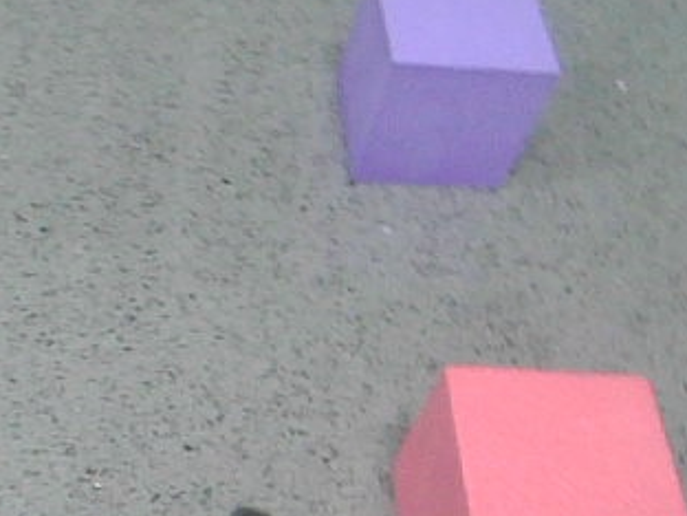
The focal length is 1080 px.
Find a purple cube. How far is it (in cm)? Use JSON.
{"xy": [450, 71], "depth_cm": 37.7}
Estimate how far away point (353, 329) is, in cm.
37.9
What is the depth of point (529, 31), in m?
0.391
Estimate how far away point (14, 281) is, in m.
0.374
